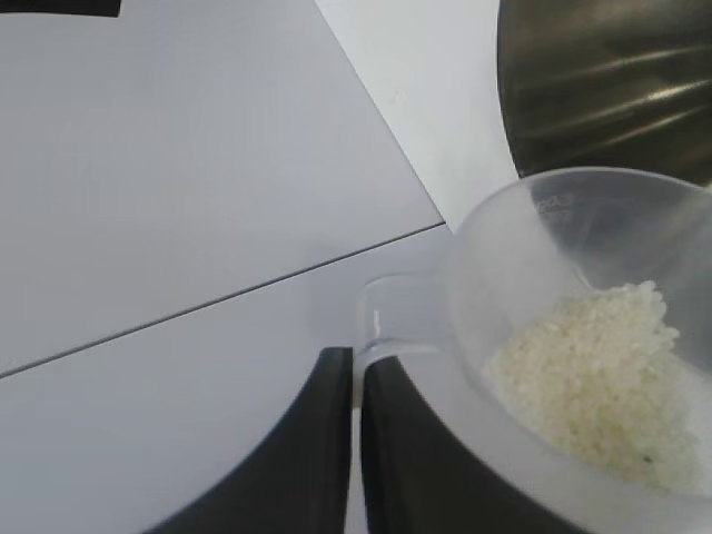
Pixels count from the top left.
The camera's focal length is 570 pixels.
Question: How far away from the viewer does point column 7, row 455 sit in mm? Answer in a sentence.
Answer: Point column 7, row 455 is at a depth of 330 millimetres.

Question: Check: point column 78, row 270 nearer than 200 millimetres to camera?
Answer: no

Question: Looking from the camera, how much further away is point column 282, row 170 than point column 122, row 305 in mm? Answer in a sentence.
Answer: Seen from the camera, point column 282, row 170 lies further off than point column 122, row 305 by about 105 millimetres.

